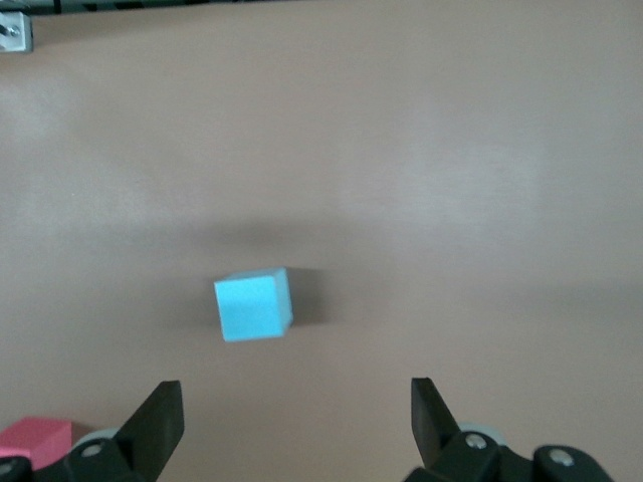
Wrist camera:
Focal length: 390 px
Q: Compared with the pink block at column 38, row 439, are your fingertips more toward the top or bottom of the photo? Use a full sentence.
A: The fingertips are closer to the top edge than the pink block at column 38, row 439.
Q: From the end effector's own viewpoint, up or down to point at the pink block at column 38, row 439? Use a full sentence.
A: To aim directly at the pink block at column 38, row 439, the end effector must shift, in its own camera frame, down.
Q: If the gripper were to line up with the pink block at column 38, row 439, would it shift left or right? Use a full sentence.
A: In this image, the pink block at column 38, row 439 sits on the gripper's left.
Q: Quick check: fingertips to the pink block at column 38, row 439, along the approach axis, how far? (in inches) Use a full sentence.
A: The remaining forward travel before the fingers are even with the pink block at column 38, row 439 is 10 inches.
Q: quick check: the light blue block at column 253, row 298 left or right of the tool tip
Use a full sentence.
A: Horizontally, the light blue block at column 253, row 298 is offset from the gripper to the left.
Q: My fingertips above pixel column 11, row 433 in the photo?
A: Yes.
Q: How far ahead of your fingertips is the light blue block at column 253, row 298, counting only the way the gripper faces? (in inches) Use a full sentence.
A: Looking down the gripper's axis, the fingertips are behind the light blue block at column 253, row 298 by 8 inches.
